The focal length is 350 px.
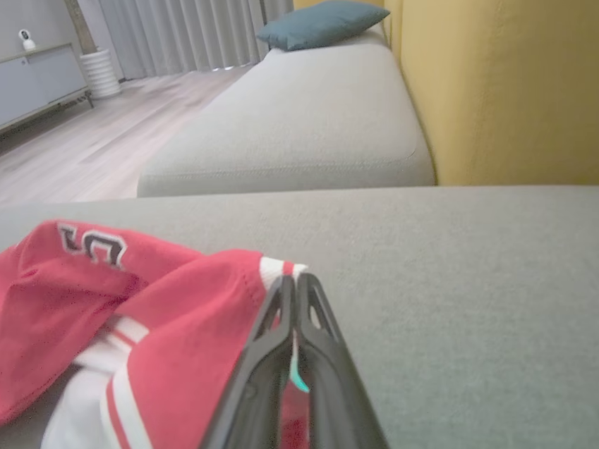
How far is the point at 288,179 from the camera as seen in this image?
0.606m

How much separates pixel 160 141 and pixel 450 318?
1.984 metres

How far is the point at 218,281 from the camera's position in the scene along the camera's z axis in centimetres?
14.2

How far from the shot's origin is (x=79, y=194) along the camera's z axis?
4.817ft

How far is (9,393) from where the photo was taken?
0.638 ft

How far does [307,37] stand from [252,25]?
2.295m

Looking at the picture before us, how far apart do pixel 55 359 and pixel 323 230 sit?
9.35 inches

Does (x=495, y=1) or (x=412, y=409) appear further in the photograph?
(x=495, y=1)

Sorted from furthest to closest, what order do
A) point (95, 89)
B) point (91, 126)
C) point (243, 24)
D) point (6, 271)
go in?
point (243, 24), point (95, 89), point (91, 126), point (6, 271)

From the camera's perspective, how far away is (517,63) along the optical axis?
1.397 feet

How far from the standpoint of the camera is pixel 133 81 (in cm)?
381.1

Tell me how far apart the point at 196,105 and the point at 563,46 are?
246.0 cm

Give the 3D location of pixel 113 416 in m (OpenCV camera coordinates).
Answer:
(-0.068, 0.070, 0.118)

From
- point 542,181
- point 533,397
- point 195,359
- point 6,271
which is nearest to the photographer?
point 195,359

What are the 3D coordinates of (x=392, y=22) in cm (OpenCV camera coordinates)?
(39.7, -86.6, 156.9)

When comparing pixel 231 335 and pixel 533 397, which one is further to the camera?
pixel 533 397

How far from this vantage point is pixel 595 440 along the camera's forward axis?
6.50 inches

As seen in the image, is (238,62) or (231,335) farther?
(238,62)

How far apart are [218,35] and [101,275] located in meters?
3.913

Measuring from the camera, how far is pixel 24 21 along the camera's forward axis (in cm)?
267.4

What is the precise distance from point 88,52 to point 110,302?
3.710 m

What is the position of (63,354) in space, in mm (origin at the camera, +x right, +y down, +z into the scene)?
(-142, 78, 196)

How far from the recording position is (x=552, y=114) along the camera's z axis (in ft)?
1.443
